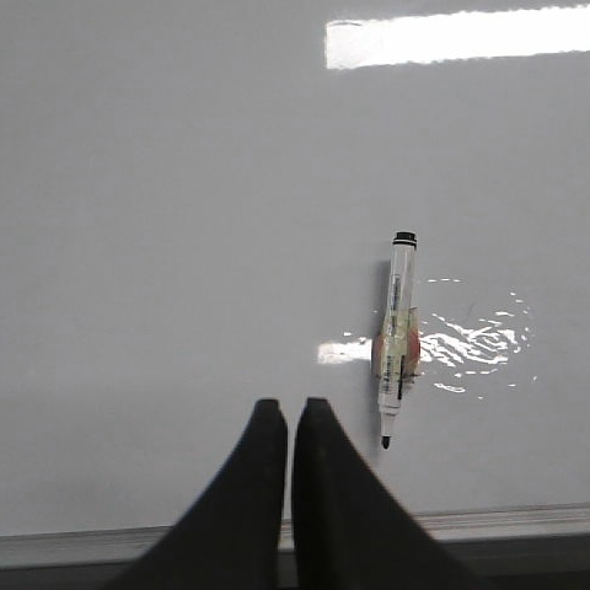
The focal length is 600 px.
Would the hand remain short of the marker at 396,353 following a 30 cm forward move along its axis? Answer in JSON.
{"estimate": false}
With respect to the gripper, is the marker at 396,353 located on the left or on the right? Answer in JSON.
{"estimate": "right"}
